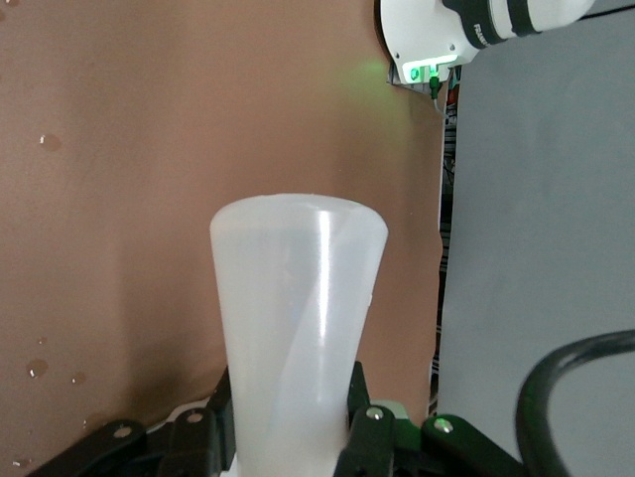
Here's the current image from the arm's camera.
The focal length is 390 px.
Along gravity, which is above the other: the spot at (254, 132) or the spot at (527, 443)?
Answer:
spot at (527, 443)
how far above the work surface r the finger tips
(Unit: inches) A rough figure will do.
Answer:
9
